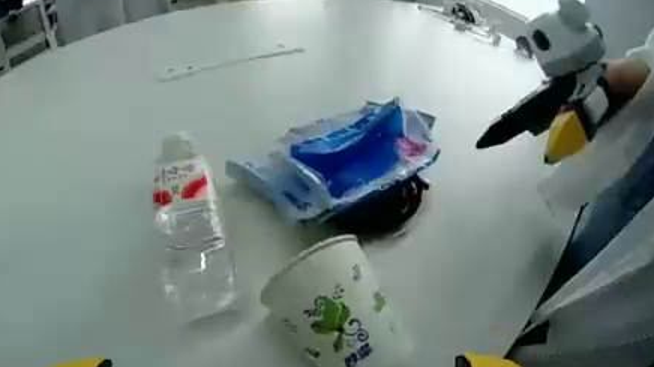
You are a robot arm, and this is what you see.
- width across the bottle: 4.4 centimetres
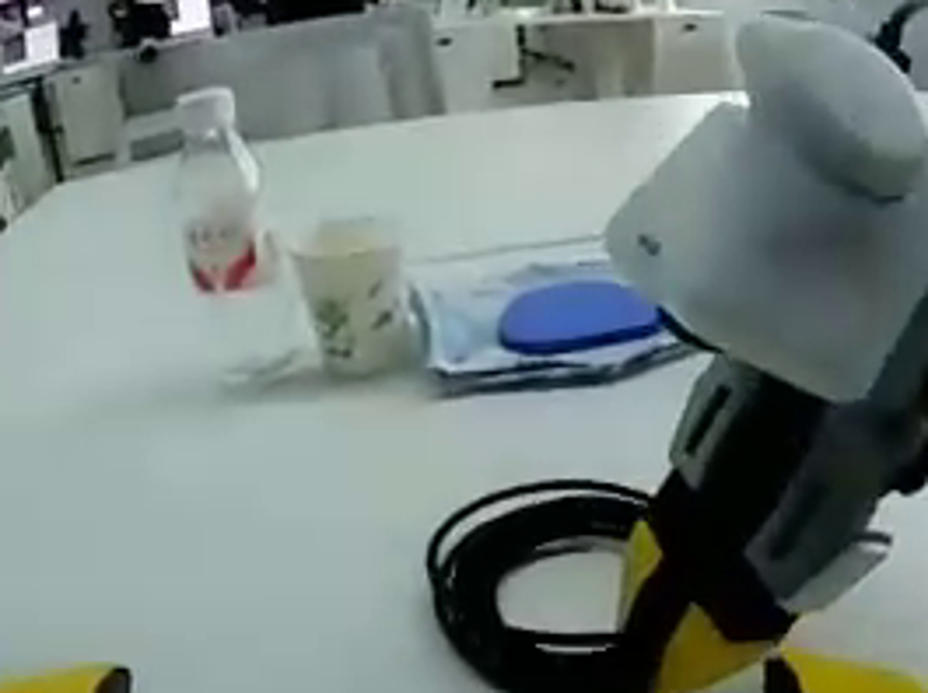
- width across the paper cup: 5.6 centimetres
